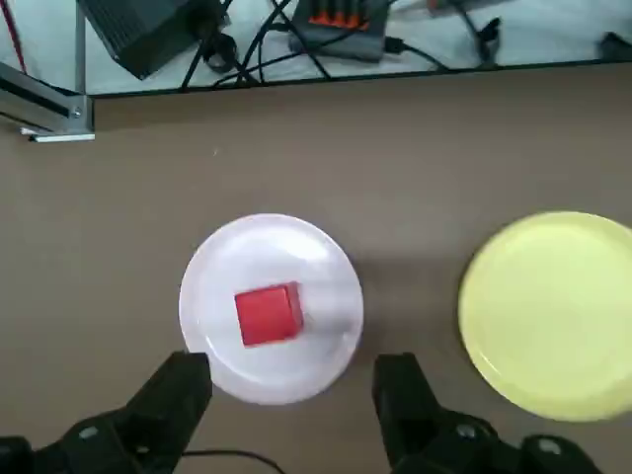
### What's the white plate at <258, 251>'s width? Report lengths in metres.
About 0.185 m

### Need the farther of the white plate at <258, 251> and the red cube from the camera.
The white plate

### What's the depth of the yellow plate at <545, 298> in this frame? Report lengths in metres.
About 0.355 m

